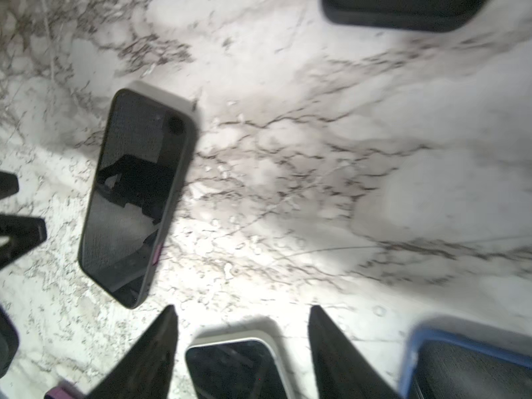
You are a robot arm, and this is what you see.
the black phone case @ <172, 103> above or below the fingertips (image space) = above
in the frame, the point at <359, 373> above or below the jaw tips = below
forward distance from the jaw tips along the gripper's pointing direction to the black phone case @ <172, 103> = 4.4 inches
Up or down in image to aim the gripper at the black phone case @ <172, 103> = up
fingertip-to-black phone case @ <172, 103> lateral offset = left 2.0 inches
